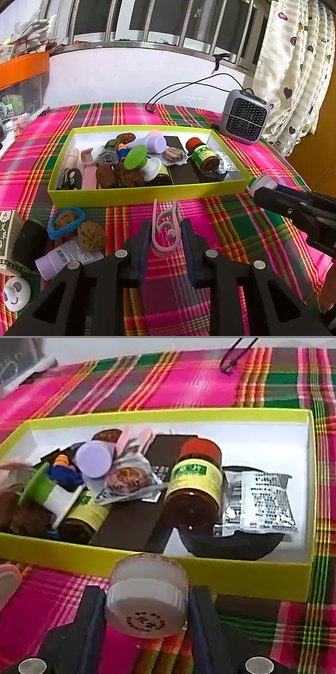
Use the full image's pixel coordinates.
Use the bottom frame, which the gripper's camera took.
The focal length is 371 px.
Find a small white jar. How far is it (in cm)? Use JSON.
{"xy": [146, 597], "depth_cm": 11.0}
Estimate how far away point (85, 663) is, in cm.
8.2
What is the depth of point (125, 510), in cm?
23.3
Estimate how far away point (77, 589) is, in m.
0.229
